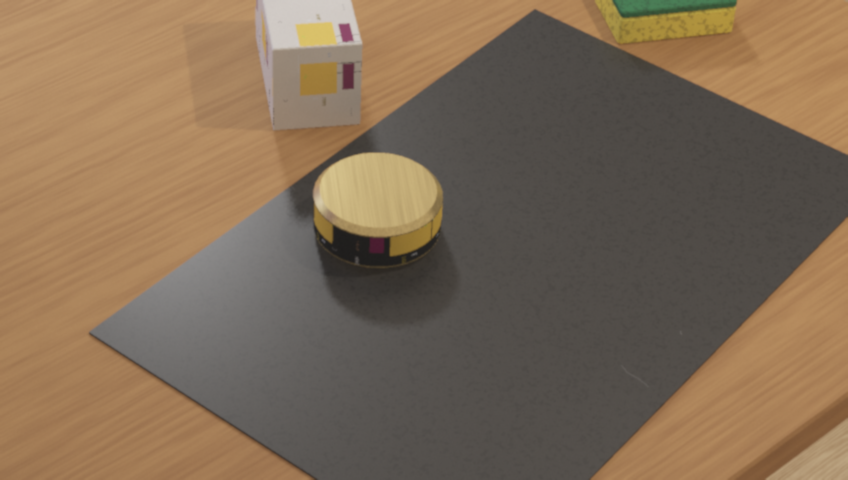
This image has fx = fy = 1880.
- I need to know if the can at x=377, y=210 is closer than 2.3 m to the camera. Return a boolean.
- true
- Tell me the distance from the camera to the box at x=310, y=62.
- Somewhere near 1.30 m.
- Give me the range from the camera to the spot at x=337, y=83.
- Looks like 1.31 m.
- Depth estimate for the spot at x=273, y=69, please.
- Approximately 1.30 m.
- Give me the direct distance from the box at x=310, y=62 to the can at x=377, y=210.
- It's about 0.14 m.
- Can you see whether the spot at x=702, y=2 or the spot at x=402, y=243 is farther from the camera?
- The spot at x=702, y=2.
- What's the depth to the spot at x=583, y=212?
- I'd estimate 1.28 m.
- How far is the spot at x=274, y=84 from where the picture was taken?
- I'd say 1.30 m.
